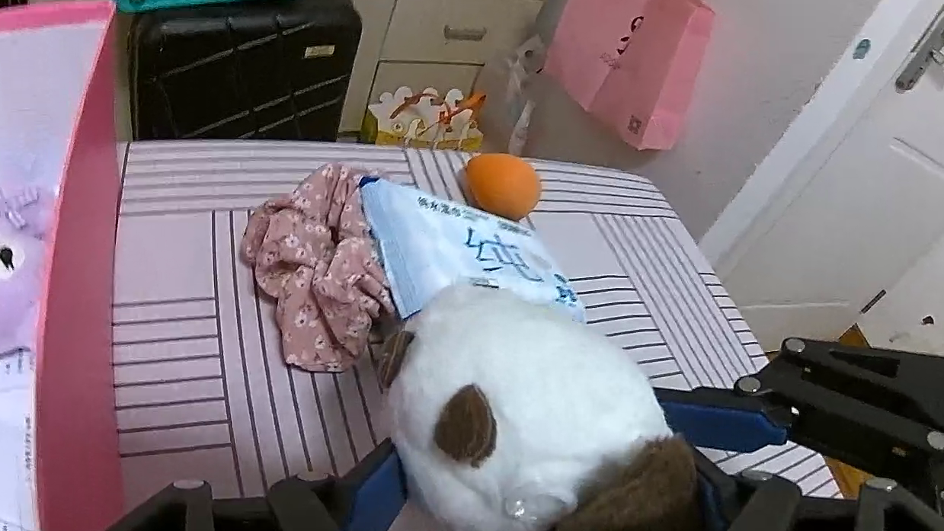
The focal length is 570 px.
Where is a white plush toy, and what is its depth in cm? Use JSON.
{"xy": [525, 424], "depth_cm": 12.5}
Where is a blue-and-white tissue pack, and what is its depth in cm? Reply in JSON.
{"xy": [432, 242], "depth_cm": 25.2}
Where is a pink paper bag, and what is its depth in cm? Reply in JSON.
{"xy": [635, 29], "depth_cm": 86.3}
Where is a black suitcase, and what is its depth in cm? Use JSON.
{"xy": [250, 67], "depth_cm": 69.0}
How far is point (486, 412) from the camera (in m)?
0.12
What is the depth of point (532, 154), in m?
1.23
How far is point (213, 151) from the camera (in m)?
0.29
